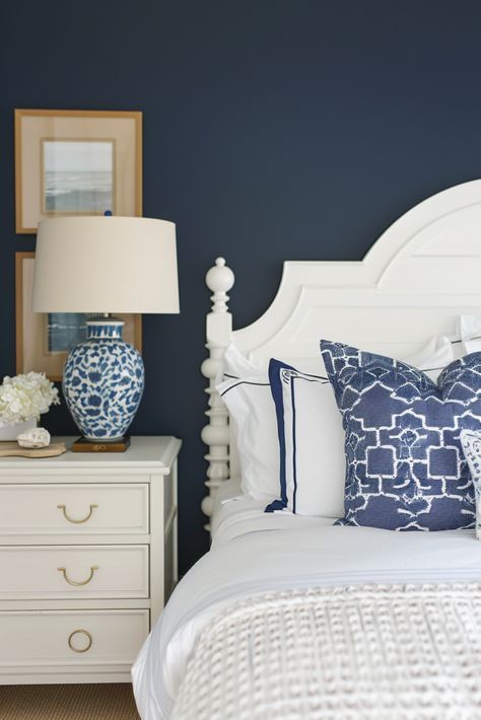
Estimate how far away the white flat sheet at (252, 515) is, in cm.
210.2
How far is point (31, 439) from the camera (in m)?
2.350
